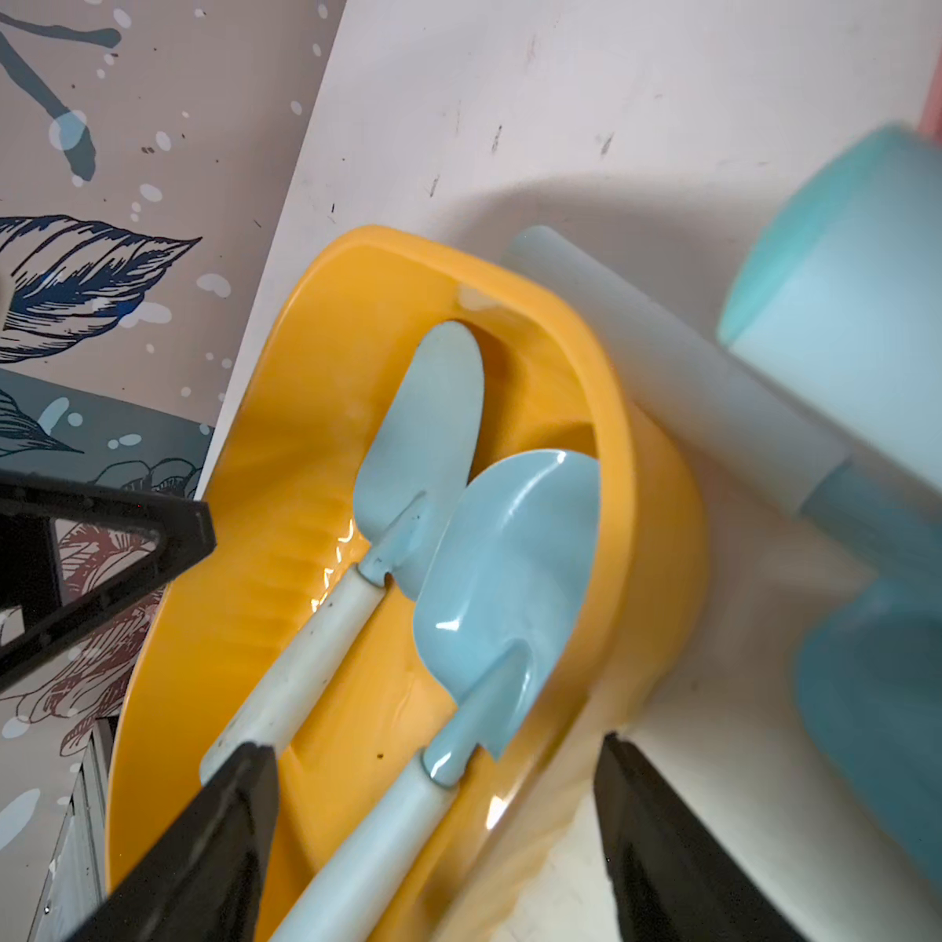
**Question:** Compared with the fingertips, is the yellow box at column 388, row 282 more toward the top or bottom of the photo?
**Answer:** top

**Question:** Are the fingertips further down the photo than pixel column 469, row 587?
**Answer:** yes

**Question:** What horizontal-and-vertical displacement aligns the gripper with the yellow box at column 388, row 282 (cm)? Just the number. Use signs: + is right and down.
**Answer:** -1.6, -5.8

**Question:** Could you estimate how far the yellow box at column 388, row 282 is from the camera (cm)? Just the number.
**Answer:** 18.5

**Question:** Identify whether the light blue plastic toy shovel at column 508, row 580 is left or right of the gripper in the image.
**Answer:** right

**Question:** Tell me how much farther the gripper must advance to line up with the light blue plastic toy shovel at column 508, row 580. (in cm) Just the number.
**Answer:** 5.9

